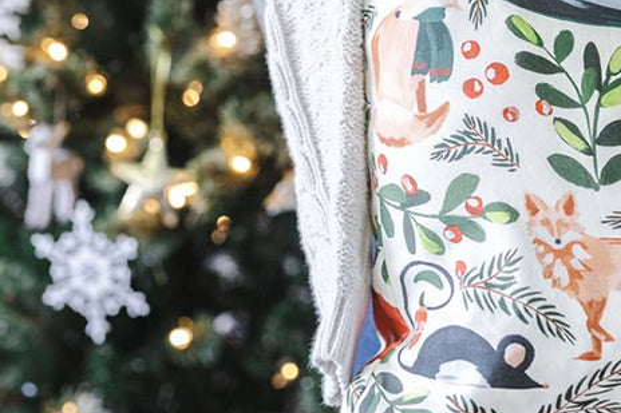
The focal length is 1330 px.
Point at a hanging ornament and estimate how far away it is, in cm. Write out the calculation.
Location: (154, 157)
Edge pixels: (143, 219), (162, 32)
Span in pixels = sqrt((162 - 143)^2 + (219 - 32)^2) = 188 px
True span: about 19.8 cm
Distance from the camera = focal length * true span / span in pixels = 1330 * 19.8 / 188 = 140.1 cm
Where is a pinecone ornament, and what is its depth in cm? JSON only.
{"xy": [240, 20], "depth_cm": 137.5}
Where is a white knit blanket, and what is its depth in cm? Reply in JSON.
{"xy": [323, 19], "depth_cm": 92.5}
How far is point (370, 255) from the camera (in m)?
0.931
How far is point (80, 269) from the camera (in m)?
1.420
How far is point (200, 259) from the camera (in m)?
1.511
